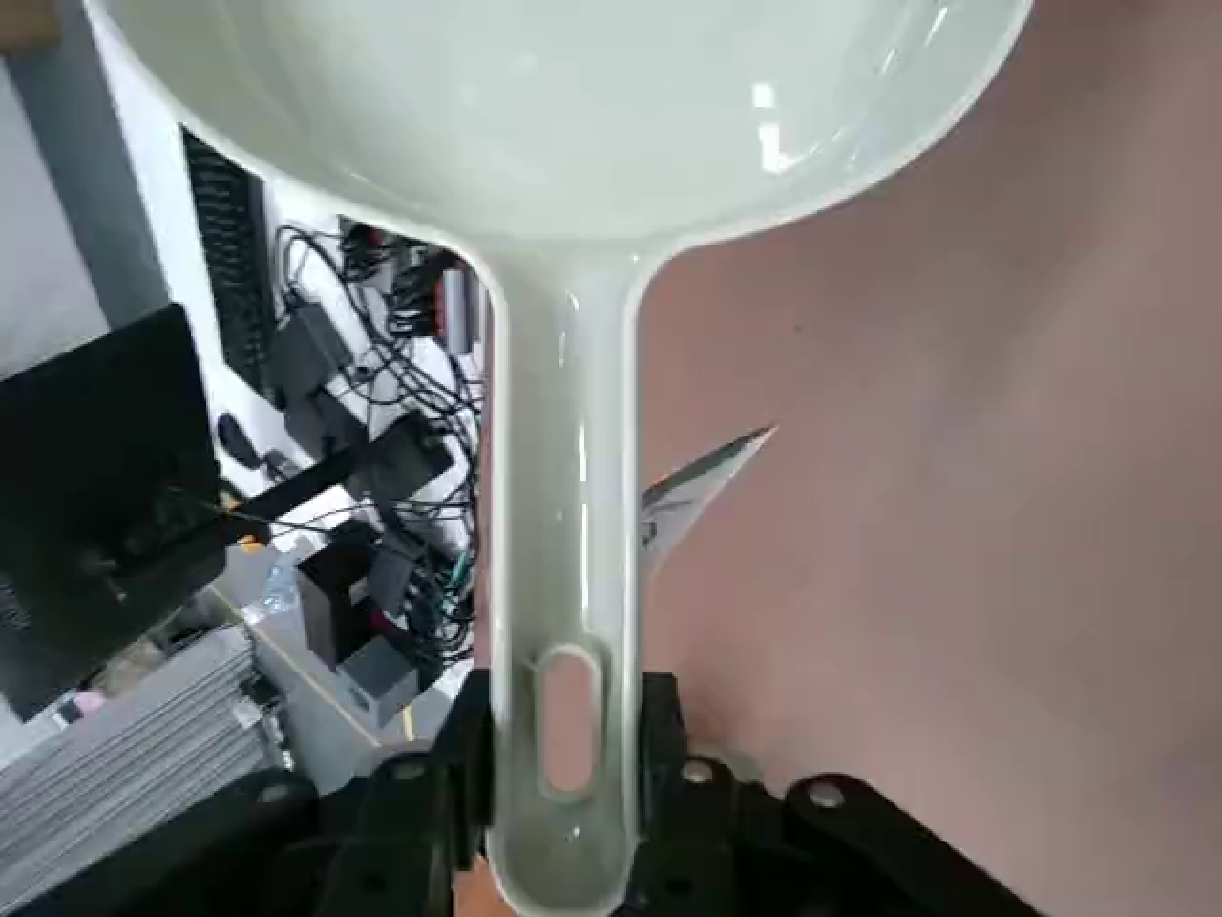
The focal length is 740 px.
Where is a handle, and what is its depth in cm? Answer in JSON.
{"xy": [566, 495], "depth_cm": 15.3}
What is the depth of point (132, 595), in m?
0.903
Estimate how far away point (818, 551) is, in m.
0.598
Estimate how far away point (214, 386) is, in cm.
123.8
